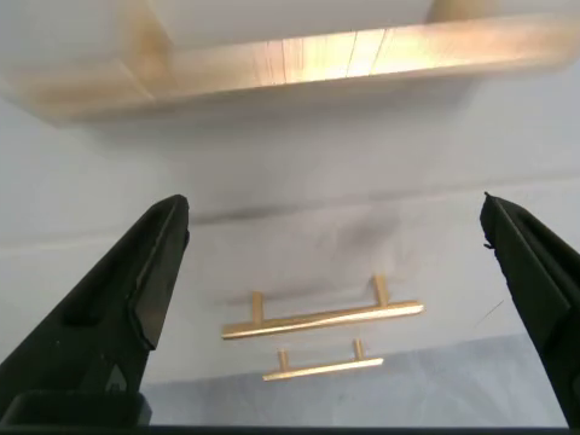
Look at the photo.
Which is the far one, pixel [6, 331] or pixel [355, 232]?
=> pixel [6, 331]
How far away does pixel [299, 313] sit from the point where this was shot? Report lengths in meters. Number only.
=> 0.308
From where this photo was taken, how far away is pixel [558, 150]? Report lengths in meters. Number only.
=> 0.177
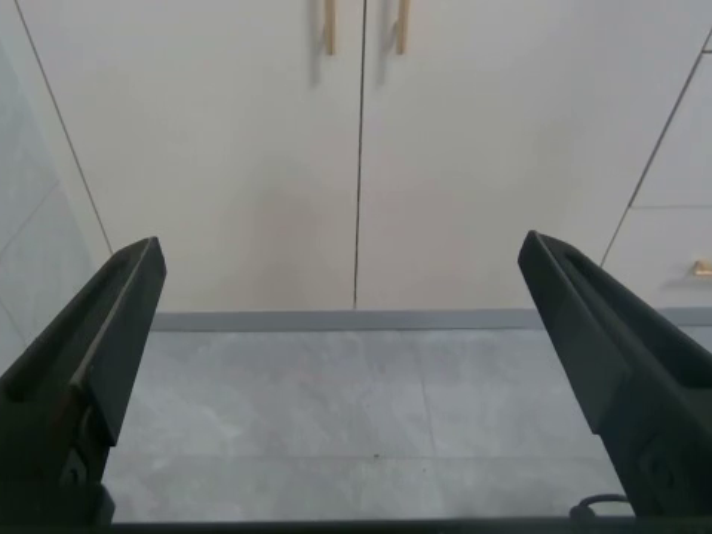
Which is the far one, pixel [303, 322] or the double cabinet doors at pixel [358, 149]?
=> pixel [303, 322]
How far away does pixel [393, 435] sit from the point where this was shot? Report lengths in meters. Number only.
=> 0.841
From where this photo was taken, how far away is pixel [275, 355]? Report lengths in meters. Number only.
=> 0.972
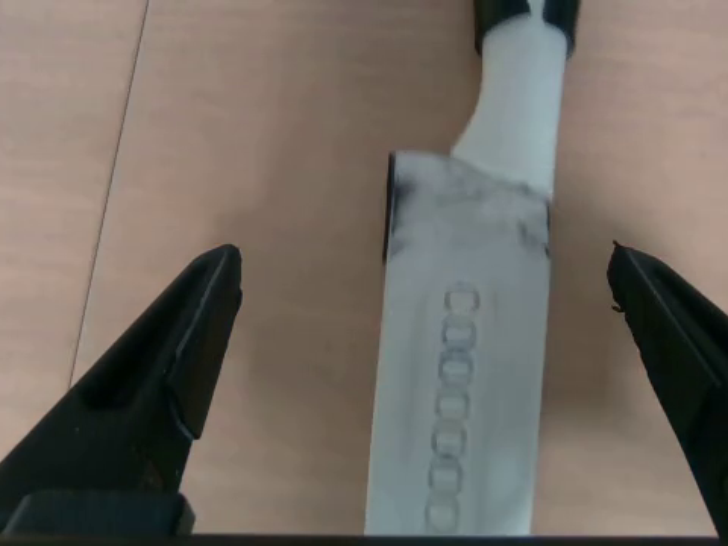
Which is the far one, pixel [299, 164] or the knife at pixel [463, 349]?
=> pixel [299, 164]
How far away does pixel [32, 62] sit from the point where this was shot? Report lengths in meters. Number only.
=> 0.173
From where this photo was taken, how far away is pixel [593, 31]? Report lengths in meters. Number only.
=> 0.153
